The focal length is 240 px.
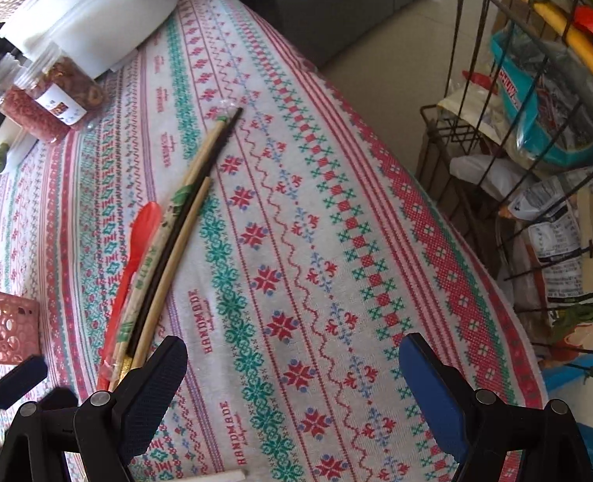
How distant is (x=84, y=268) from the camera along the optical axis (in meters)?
0.199

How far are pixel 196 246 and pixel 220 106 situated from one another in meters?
0.121

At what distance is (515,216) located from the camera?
0.536ft

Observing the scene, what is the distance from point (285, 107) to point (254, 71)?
0.061m

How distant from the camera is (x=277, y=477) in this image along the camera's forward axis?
0.123 m

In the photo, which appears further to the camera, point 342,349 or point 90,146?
point 90,146

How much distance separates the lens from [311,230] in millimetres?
168

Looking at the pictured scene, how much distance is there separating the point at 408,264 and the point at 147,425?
143 mm

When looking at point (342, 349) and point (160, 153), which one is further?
point (160, 153)

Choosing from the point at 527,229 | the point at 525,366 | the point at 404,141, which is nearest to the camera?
the point at 525,366

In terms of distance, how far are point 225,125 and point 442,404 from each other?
0.218 m

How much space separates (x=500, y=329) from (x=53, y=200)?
421 mm

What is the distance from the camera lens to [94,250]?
20.2cm

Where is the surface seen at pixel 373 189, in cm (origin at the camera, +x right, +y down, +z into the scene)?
(4.6, -3.1, 16.6)

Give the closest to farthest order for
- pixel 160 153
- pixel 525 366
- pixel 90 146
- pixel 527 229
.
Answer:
1. pixel 525 366
2. pixel 527 229
3. pixel 160 153
4. pixel 90 146

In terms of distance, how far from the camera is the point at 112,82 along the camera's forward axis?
0.273 m

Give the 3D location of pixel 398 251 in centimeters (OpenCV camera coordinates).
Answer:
(5.6, 0.5, 15.2)

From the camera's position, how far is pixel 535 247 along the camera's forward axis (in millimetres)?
152

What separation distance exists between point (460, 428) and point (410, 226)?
0.118 m

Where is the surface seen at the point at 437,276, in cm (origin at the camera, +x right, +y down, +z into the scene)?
(7.8, 1.9, 14.3)

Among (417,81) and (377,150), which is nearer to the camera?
(377,150)

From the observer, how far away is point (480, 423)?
0.179 feet

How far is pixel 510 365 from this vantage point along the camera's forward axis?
0.120 m
